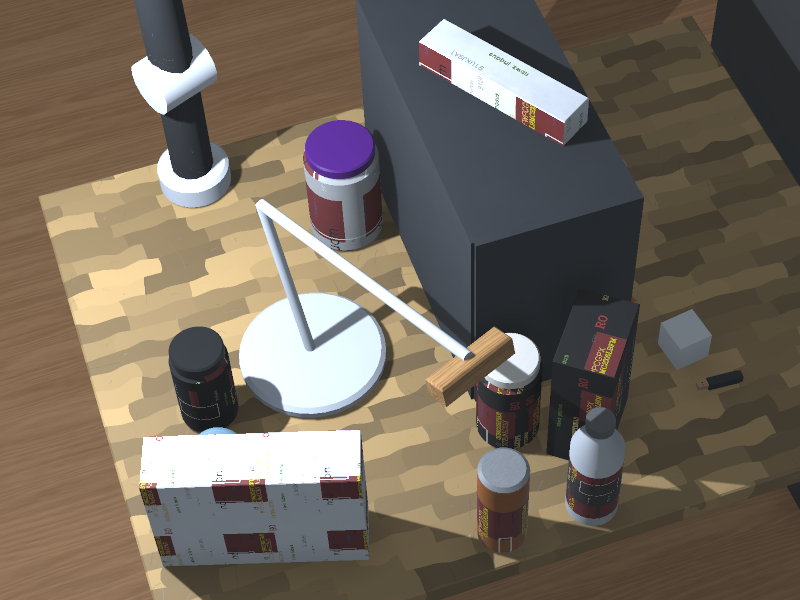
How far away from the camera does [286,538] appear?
1.782 m

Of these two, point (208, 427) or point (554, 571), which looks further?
point (554, 571)

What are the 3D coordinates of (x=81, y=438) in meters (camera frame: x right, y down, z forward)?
(-0.489, 0.213, 2.655)

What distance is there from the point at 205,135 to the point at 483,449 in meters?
0.509

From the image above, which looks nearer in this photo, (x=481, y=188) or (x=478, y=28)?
(x=481, y=188)

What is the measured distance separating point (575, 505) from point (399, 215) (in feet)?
1.410

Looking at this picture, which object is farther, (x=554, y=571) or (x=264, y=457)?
(x=554, y=571)

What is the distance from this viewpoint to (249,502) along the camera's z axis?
1721mm

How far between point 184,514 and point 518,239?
43.4 centimetres

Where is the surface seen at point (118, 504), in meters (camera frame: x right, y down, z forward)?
(-0.421, 0.306, 2.584)

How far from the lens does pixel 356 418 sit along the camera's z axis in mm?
1928

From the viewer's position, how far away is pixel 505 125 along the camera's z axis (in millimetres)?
1800

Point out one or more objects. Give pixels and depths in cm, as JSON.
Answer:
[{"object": "box", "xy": [503, 82], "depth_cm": 178.6}, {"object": "jar", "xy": [203, 379], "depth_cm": 183.6}]

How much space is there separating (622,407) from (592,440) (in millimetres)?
177

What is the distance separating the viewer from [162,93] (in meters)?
1.946

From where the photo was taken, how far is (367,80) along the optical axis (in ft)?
6.552

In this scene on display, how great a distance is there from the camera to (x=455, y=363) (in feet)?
5.350

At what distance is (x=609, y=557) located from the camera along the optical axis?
2505mm
